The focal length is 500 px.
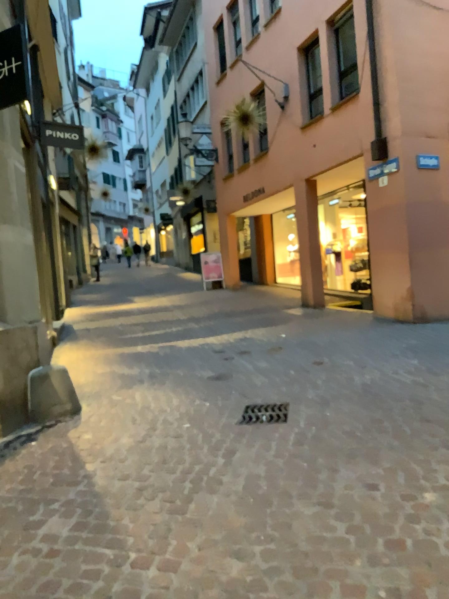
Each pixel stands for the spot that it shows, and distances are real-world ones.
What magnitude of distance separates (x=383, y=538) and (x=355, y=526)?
138mm

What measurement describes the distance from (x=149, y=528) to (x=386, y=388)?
8.36 feet

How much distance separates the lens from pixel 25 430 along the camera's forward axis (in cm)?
376

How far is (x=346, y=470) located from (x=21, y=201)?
340 centimetres

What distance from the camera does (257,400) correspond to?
4.27 meters

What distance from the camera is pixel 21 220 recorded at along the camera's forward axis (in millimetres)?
4336

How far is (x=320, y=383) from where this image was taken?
4.60m

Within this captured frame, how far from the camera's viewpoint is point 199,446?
3309 mm

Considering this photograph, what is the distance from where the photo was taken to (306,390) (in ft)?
14.5

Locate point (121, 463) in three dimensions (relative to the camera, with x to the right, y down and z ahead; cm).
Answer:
(-63, 106, 313)

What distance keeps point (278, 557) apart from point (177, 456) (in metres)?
1.22

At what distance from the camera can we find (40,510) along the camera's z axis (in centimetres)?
263

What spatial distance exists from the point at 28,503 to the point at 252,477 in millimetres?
1229

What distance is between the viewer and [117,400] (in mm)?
4438

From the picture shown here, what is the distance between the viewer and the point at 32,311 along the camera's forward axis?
172 inches

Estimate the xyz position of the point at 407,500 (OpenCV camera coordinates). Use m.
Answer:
(0.88, 1.00, 2.41)

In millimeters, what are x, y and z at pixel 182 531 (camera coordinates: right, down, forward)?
(-192, 1111, 2342)
